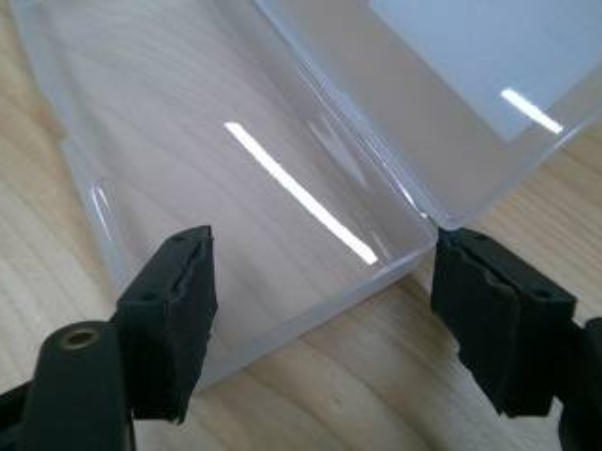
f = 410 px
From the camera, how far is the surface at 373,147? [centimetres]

The depth is 12.1 cm.

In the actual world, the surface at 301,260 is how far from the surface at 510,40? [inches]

Around 4.7 in, point to point.

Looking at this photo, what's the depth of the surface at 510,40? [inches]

Close to 6.1 in.

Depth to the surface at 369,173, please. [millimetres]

It's roughly 114 mm from the lens.

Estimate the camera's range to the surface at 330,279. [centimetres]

11.2 cm.

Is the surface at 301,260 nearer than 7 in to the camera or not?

yes

